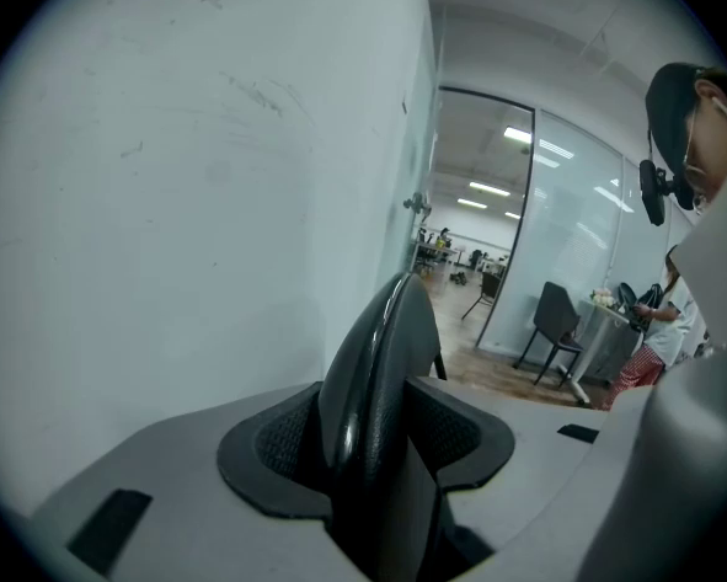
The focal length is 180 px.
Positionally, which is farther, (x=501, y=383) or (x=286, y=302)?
(x=501, y=383)

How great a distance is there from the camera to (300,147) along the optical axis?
22.8 cm

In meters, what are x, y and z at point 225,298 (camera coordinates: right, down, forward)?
(-0.166, 0.009, 0.194)

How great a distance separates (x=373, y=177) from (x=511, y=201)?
629.3cm

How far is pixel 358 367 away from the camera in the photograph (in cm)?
9.2

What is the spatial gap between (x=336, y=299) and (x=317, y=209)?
26.9cm

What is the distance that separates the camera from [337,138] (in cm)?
30.1

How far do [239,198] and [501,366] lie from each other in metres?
1.993

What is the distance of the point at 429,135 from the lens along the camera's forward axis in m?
0.851

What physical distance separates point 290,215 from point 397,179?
2.438 ft

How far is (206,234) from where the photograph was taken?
15.0 centimetres

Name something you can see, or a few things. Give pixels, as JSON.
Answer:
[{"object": "person", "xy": [672, 309]}]

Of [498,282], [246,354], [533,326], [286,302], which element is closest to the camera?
[246,354]

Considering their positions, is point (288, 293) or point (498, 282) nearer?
point (288, 293)

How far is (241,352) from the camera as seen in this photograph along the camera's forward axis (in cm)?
23.5

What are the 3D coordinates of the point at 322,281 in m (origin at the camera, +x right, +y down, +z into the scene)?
(-0.093, -0.023, 0.422)

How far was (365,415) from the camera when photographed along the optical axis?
0.080 m

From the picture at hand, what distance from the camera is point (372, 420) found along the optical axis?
0.079 meters
